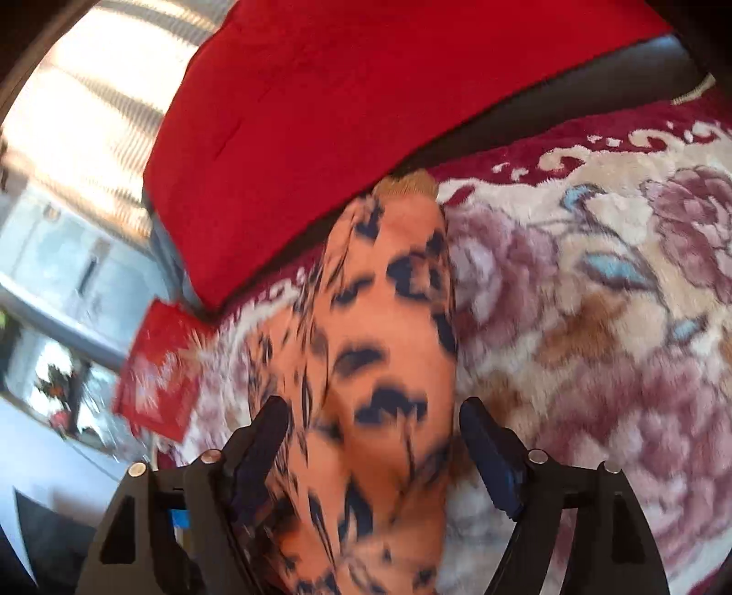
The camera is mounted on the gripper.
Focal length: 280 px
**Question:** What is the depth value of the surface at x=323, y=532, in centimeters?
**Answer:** 9.9 cm

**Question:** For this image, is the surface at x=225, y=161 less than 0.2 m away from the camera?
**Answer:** no

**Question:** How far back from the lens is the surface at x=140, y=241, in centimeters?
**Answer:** 85.4 cm

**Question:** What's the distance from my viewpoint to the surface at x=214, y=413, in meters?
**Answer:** 0.381 m

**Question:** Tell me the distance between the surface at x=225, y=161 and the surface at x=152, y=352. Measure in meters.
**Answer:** 0.401 m

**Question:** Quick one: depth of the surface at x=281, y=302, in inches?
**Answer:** 14.4 in

